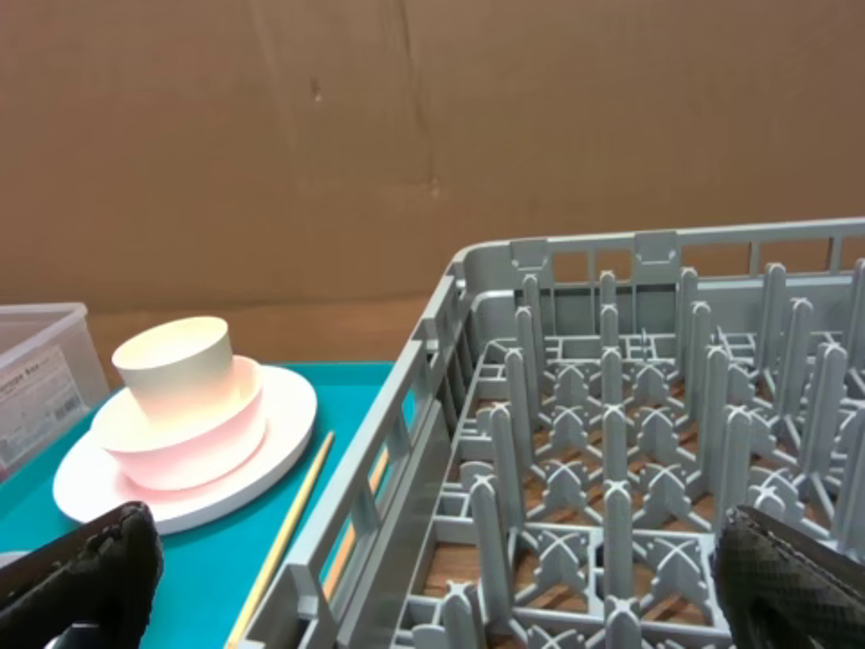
Prompt: If the photo were rotated a quarter turn counterclockwise, would the white cup near (173, 361) end up nearer the top or bottom?
Response: bottom

Prompt: With the camera held level facing south, which way from centre lies the white cup near (173, 361), west or east?
Response: east

